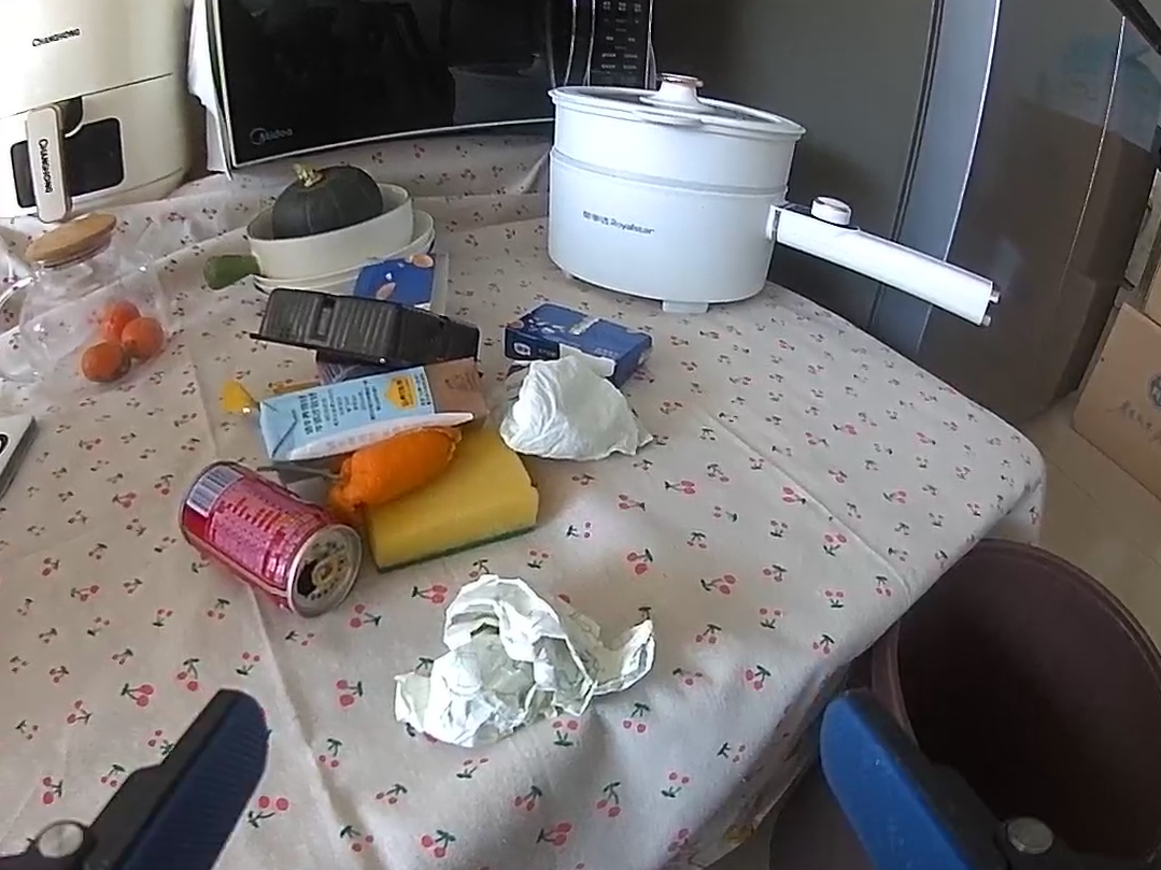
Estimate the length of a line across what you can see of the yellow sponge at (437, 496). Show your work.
Actual size: about 8.6 cm
Endpoints: (366, 517), (528, 471)
Size in pixels = sqrt((528 - 366)^2 + (517 - 471)^2) = 168 px
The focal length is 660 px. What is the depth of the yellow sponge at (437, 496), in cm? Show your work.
Distance = focal length * actual size / size in pixels = 660 * 8.6 / 168 = 33.8 cm
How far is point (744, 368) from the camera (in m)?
0.48
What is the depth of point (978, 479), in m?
0.39
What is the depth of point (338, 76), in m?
0.49
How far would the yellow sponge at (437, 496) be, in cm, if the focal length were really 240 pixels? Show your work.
Distance = focal length * actual size / size in pixels = 240 * 8.6 / 168 = 12.3 cm
